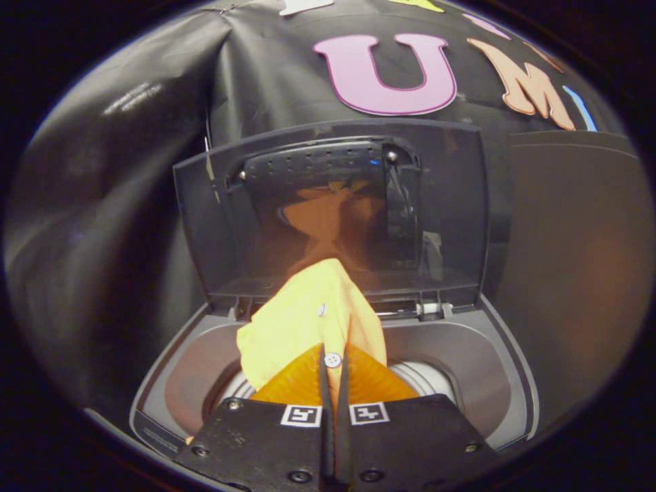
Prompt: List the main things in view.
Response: Washing machine with open lid, yellow cloth, gripper, black sheeting, colourful letters

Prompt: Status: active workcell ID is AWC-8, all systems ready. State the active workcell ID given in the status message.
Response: The active workcell ID is AWC-8.

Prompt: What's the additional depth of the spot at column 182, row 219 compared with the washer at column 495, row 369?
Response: about 11.3 cm

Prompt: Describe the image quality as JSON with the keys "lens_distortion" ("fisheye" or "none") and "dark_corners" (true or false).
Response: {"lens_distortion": "fisheye", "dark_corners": true}

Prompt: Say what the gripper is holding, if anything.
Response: A yellow cloth

